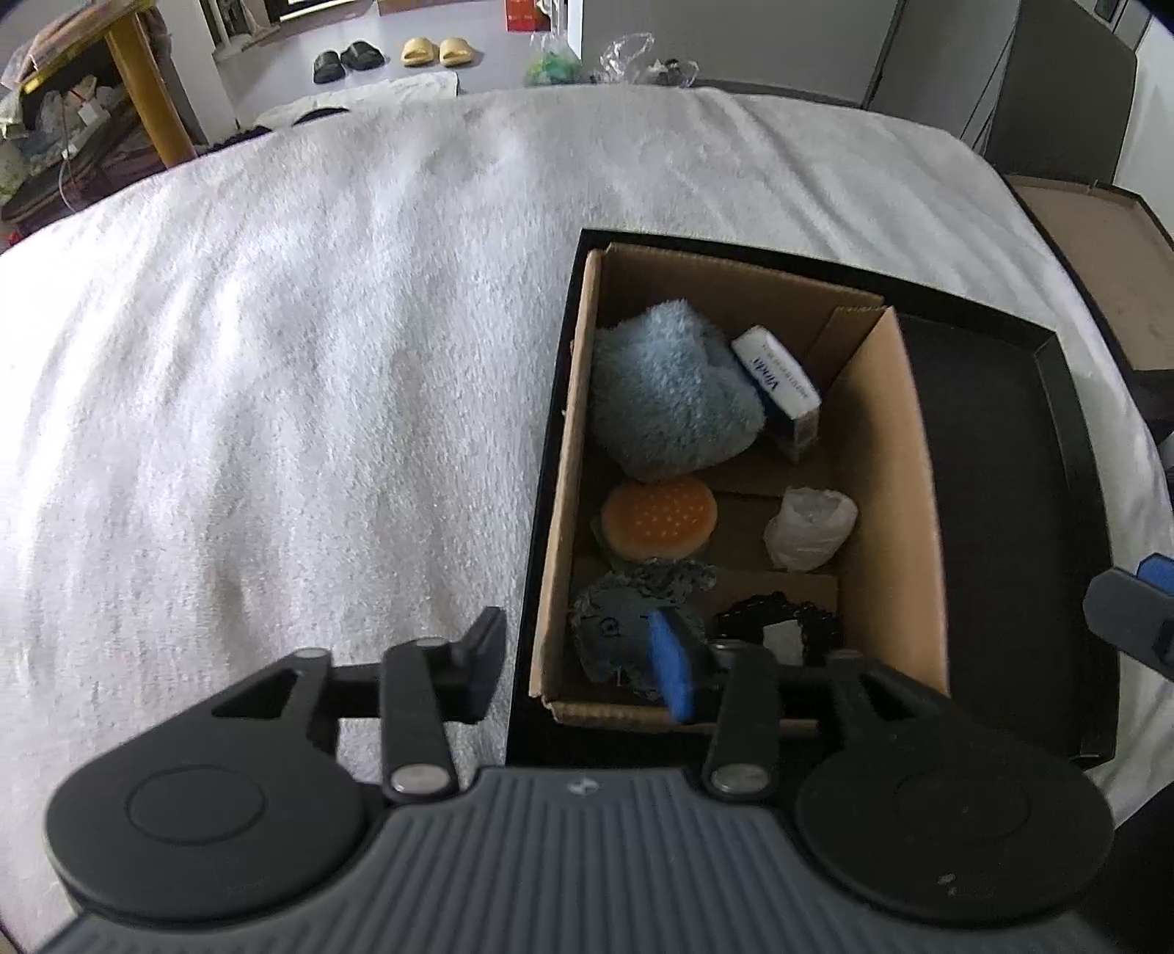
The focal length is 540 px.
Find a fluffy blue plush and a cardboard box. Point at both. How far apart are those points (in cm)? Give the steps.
Fluffy blue plush: pixel (674, 405), depth ≈ 20.3 cm
Cardboard box: pixel (886, 591), depth ≈ 20.6 cm
Offset across the image ≈ 12.3 cm
Depth offset = 20.6 − 20.3 = 0.3 cm
Total distance = √(offset across the image² + depth offset²) = √(12.3² + 0.3²) = 12.3 cm
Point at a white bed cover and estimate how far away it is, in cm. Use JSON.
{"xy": [275, 385], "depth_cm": 31.2}
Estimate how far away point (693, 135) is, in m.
0.437
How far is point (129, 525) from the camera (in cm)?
26.9
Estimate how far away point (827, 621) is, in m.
0.233
